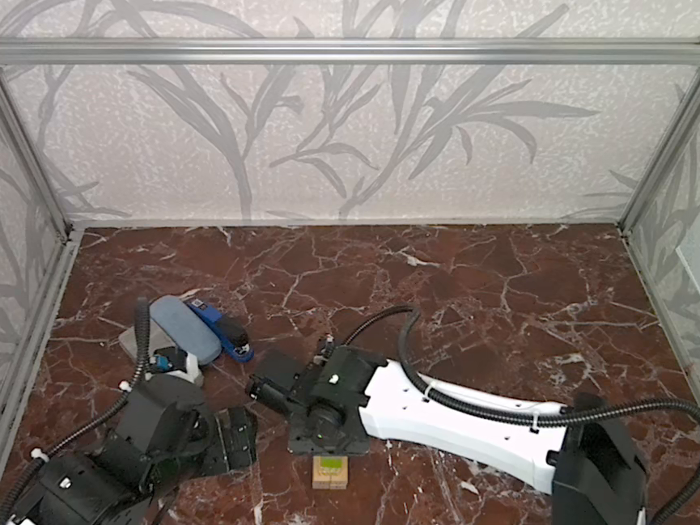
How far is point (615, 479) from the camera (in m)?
0.510
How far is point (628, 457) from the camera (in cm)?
51.1
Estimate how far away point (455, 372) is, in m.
1.028
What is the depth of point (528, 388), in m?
1.003
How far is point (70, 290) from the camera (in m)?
1.140
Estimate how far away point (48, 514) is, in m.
0.485
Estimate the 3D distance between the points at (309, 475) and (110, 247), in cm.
63.2
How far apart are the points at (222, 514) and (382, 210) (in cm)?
68.5
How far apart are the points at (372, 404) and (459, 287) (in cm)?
63.1
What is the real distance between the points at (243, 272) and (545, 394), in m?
0.587
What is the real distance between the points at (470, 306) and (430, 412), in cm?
60.8
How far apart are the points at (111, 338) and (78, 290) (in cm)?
14.9
